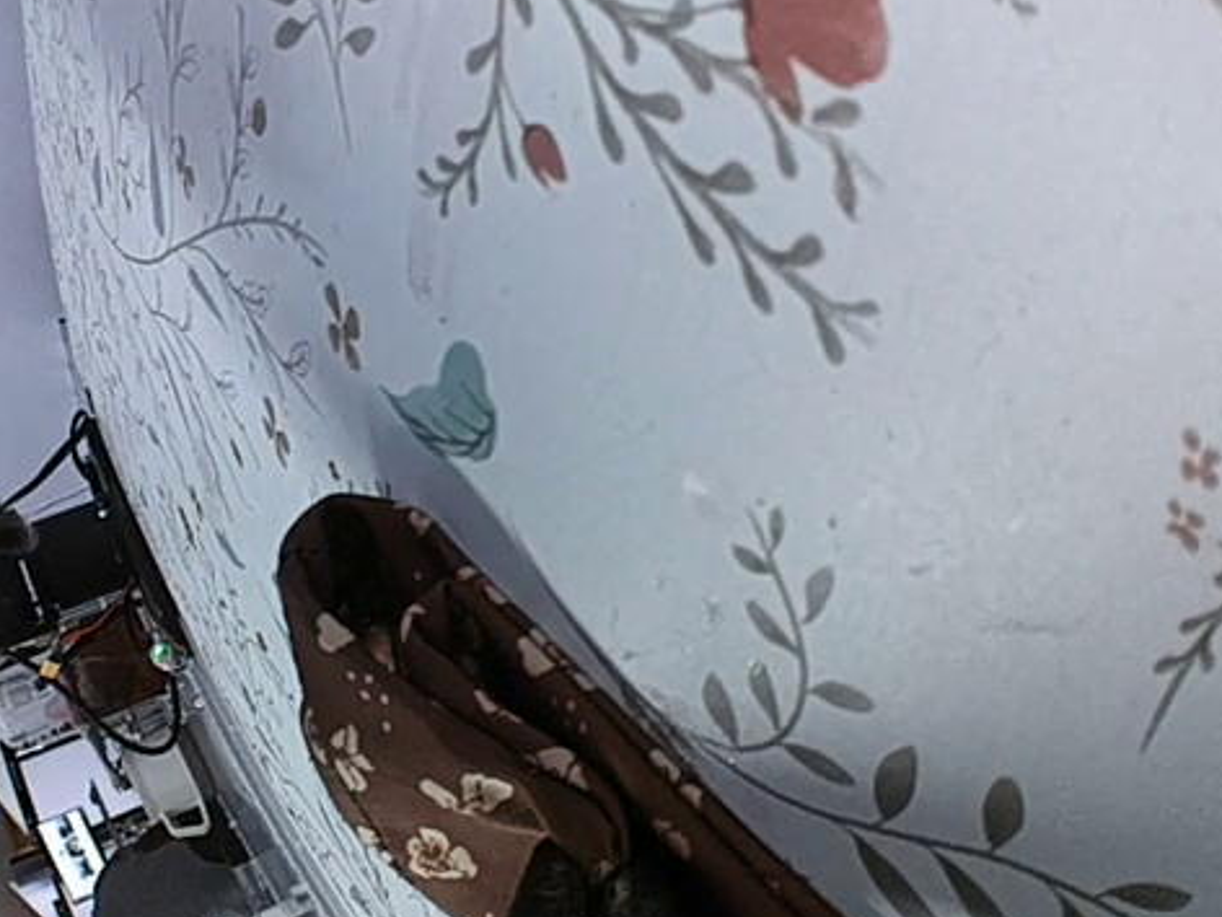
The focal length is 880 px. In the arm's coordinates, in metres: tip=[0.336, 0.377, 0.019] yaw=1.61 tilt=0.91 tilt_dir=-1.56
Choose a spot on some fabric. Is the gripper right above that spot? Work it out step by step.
Fabric: at (423, 752)
Spot straight below the gripper: (636, 831)
Offset right in the picture ≈ -0.014 m
Offset up in the picture ≈ 0.015 m
Picture right, in the arm's axes = (cos(yaw), sin(yaw)) = (cos(1.61), sin(1.61)) = (-0.039, 0.999)
Picture up, in the arm's axes = (-sin(yaw), cos(yaw)) = (-0.999, -0.039)
Move = offset right · picture right + offset up · picture up = -0.014 · (-0.039, 0.999) + 0.015 · (-0.999, -0.039) = (-0.014, -0.015) m
Goal = tip + move = (0.336, 0.377) + (-0.014, -0.015) = (0.322, 0.362) m
Length of the move = √((-0.014)² + (-0.015)²) = 0.021 m
Lined up (within 0.02 m)? 0.021 ≥ 0.02, so no
